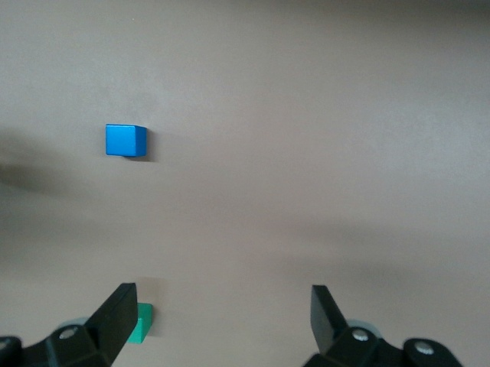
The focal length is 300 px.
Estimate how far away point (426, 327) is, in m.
0.566
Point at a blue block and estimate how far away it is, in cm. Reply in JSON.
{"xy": [125, 139], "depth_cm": 48.0}
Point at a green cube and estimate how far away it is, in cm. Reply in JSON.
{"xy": [145, 309], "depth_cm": 54.7}
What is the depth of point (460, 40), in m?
0.500
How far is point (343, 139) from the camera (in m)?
0.522
